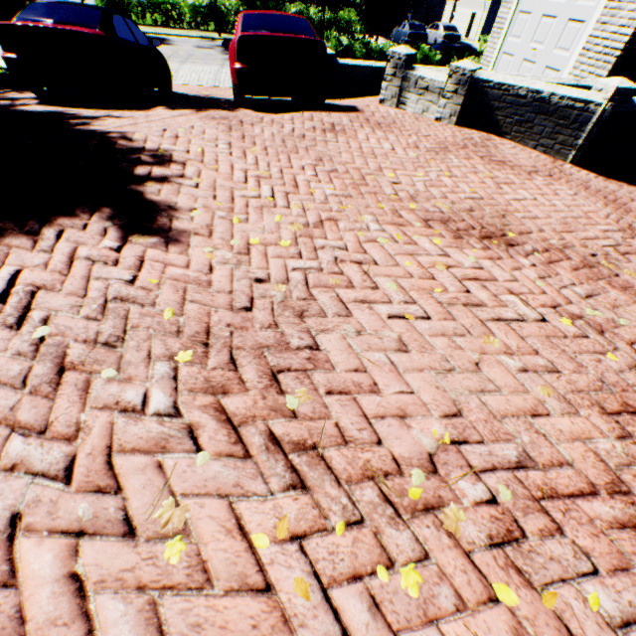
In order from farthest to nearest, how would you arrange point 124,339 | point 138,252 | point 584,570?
point 138,252 > point 124,339 > point 584,570

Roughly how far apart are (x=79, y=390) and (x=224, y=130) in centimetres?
455

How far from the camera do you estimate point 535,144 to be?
5.59 m

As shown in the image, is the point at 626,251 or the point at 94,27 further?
the point at 94,27

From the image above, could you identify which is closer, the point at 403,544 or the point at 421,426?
the point at 403,544

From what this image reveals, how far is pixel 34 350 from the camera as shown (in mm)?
1978

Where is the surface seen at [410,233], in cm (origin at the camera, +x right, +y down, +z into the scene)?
(96, -88, 329)

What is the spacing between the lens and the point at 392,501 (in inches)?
63.6

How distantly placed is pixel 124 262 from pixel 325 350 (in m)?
1.82

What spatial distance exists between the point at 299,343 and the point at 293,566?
3.99 feet

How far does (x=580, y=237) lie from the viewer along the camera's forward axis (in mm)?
3752

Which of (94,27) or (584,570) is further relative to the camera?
(94,27)

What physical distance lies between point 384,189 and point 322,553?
12.2 ft

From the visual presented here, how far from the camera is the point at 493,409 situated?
6.69 ft

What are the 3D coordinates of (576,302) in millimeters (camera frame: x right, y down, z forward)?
(2350, -140, 2887)

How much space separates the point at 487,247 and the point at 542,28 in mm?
9845

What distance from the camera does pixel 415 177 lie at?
424cm

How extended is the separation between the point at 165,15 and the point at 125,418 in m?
31.6

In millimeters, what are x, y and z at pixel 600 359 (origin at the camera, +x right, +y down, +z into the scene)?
(2178, 318, 2449)

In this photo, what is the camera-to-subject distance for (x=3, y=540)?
4.39 feet

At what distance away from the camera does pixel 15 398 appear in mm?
1757

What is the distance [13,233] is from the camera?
2764 mm

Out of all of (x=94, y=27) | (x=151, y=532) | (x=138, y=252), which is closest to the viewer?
(x=151, y=532)
